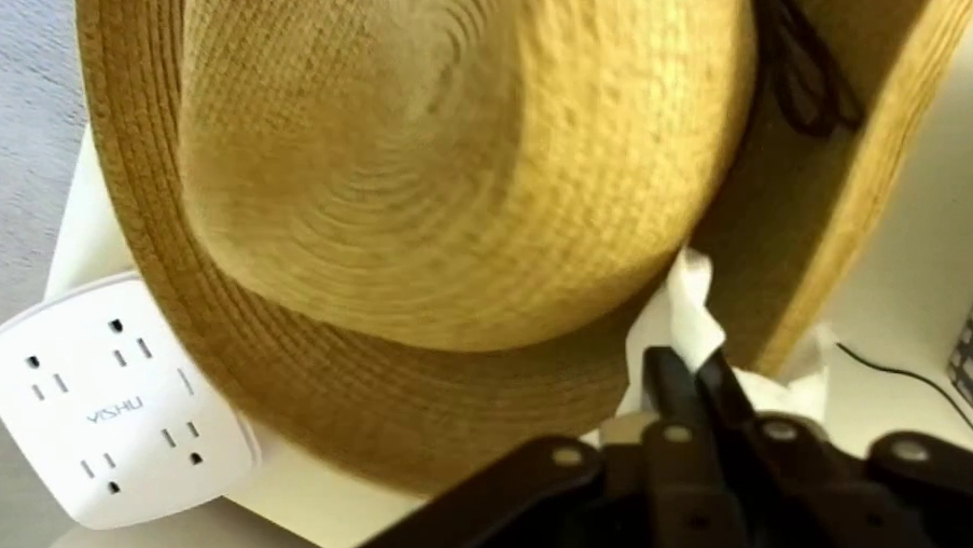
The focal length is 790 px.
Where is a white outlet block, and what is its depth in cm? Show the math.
Position in the image: (120, 399)
Endpoints: (28, 309), (180, 511)
Size in pixels = √((180 - 28)² + (511 - 309)²) = 253 px
Actual size ≈ 10.2 cm
Distance from the camera = focal length · actual size / size in pixels = 790 · 10.2 / 253 = 31.8 cm
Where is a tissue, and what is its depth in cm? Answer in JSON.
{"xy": [690, 324], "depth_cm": 16.2}
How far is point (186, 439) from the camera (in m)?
0.33
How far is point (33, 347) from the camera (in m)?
0.32
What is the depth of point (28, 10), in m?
1.00
